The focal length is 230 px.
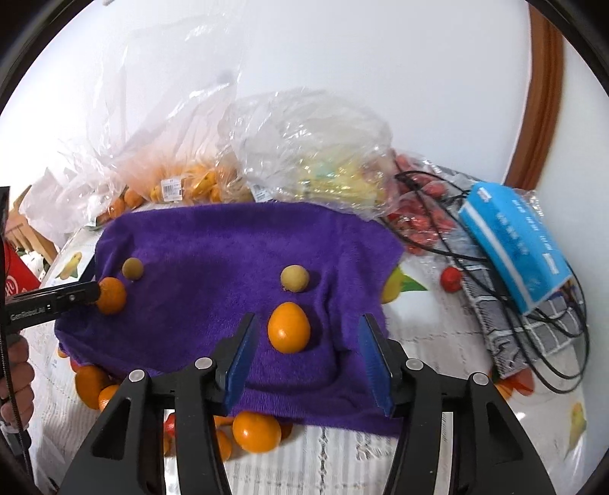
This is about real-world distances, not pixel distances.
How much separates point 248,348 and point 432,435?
0.08m

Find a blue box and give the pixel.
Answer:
[514, 244]

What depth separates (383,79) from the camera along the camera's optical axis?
0.28 meters

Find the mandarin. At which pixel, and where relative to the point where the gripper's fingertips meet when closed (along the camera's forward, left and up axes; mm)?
(111, 295), offset (51, 210, -2)

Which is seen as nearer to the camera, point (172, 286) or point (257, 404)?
point (257, 404)

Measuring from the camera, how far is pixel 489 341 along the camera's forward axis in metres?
0.16

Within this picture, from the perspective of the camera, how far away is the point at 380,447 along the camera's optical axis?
124 mm

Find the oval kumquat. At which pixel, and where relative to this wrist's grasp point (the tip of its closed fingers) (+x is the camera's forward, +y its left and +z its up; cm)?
[288,328], offset (3.4, 1.6, -1.3)

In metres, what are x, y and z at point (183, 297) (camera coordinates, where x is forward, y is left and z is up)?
(0.212, 0.128, -0.039)

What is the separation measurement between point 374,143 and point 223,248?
19.4 cm

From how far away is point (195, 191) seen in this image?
0.30m

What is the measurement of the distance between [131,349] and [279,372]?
0.501 feet

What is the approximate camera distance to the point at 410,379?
0.07 metres

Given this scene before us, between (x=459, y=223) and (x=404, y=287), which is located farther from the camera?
(x=459, y=223)

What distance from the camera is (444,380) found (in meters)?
0.07

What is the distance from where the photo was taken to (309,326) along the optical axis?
17.2 centimetres

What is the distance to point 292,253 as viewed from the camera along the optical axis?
9.69 inches

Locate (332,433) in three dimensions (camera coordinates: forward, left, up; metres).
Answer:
(0.135, -0.016, -0.127)

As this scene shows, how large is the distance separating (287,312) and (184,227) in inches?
7.50

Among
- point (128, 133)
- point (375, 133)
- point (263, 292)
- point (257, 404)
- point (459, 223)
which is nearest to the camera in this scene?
point (257, 404)
